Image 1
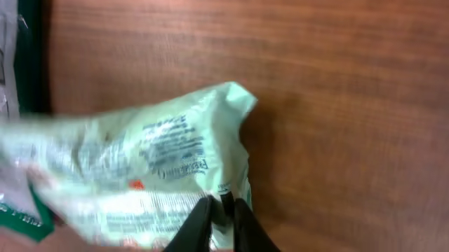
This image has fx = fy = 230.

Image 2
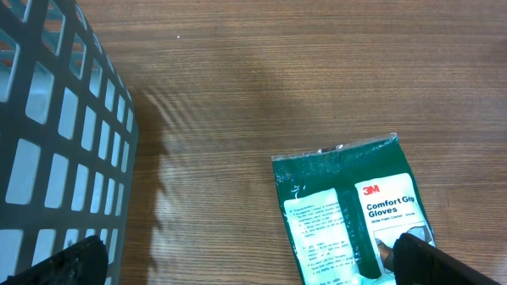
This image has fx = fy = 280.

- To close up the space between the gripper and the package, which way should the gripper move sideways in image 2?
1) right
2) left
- 1) right
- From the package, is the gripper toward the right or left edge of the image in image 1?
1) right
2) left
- 1) right
